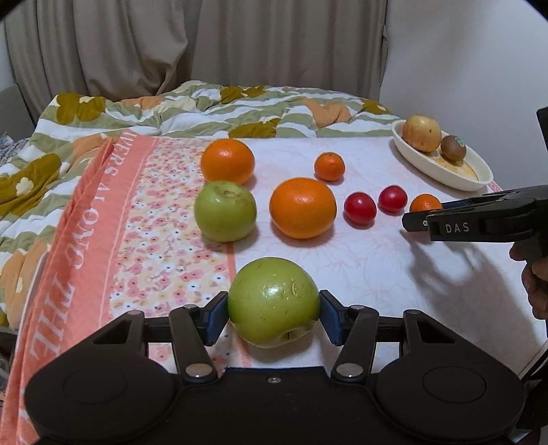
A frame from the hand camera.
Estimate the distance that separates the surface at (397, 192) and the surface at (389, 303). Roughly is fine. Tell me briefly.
Estimated: 13 centimeters.
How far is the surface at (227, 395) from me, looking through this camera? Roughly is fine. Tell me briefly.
Roughly 5 centimeters.
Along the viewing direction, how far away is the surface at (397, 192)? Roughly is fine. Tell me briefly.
25 centimeters, roughly.
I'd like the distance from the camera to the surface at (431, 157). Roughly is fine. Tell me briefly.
Roughly 37 centimeters.
